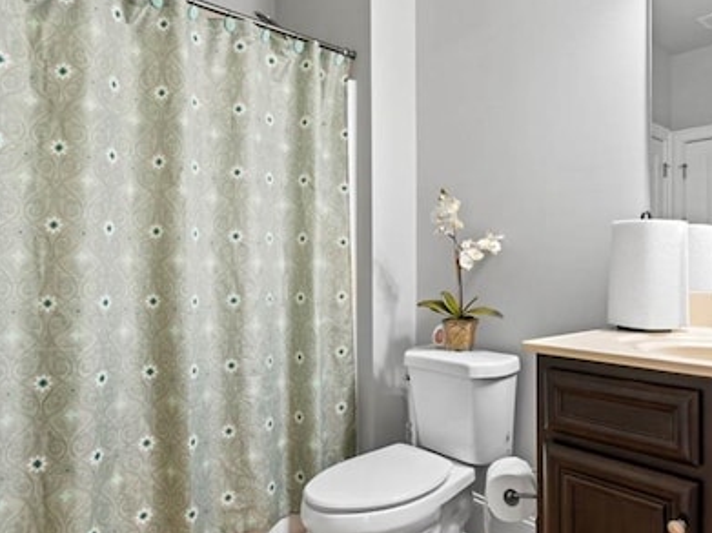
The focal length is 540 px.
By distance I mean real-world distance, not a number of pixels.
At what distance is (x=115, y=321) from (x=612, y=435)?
138cm

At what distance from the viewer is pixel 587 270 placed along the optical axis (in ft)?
5.19

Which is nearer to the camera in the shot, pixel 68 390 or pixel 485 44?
pixel 68 390

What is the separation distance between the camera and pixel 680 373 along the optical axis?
0.93m

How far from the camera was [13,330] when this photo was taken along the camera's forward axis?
1553mm

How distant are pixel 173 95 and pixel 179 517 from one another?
1.31 metres

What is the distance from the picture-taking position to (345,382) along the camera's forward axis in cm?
210

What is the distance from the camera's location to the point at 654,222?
4.25 ft

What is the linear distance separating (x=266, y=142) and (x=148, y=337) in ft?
2.46

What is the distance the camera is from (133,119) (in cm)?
173

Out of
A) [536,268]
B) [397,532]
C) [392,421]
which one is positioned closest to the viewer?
[397,532]

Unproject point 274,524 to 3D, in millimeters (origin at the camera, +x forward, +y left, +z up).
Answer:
(1957, 274, -908)

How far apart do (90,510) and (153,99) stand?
1212 mm

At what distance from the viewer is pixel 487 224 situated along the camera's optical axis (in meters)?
1.90

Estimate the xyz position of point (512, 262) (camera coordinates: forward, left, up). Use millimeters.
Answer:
(1810, -548, 13)

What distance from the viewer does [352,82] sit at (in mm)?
2143

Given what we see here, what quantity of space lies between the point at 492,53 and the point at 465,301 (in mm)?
900

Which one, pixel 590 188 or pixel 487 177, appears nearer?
pixel 590 188

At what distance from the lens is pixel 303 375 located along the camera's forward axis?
201 centimetres

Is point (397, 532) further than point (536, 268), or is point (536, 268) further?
point (536, 268)

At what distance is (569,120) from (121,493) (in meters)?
1.76

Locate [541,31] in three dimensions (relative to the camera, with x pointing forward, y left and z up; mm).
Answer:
(1707, -616, 774)

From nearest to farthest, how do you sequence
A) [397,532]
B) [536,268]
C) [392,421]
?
[397,532] → [536,268] → [392,421]
